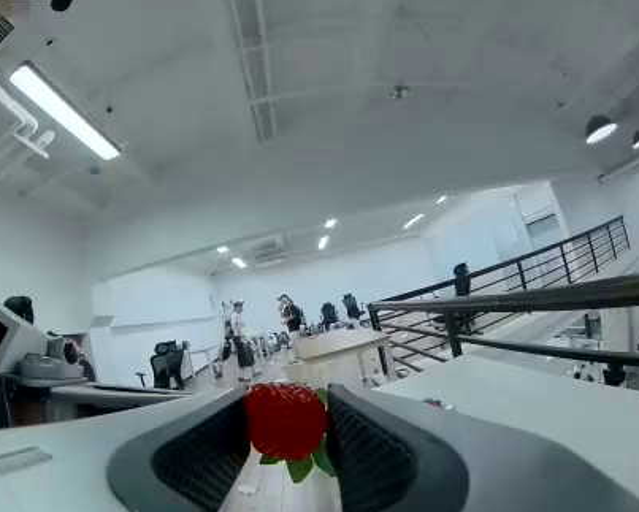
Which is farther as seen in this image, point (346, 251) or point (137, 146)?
point (346, 251)

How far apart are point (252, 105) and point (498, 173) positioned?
3840mm

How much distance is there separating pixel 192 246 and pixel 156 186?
41.36 inches

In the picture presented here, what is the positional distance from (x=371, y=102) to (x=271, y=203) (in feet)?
6.664

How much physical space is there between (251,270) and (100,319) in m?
3.180

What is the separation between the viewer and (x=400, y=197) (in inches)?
122.89

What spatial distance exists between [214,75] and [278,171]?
1.355 metres

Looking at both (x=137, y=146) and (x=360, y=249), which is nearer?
(x=137, y=146)

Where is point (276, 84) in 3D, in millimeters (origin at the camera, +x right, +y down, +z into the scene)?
(-422, -1872, 2262)

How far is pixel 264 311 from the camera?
510.4 cm

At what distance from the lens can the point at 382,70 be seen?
2456 millimetres

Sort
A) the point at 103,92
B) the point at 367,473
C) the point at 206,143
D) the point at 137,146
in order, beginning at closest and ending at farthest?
the point at 367,473 < the point at 103,92 < the point at 137,146 < the point at 206,143

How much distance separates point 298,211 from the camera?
294.0cm

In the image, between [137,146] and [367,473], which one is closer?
[367,473]

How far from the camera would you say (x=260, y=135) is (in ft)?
9.393

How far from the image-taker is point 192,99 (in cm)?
204.8

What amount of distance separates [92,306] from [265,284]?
3.390m

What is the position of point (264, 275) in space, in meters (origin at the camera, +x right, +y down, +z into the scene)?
(-1.240, 0.423, 5.190)

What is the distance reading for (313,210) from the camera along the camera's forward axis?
296.5 centimetres

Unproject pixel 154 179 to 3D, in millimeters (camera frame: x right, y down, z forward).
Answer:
(-2233, -1085, 2742)

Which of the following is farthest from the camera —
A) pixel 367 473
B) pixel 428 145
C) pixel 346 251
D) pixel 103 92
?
pixel 346 251

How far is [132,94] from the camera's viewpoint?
1649mm

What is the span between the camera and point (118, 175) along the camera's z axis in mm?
2444
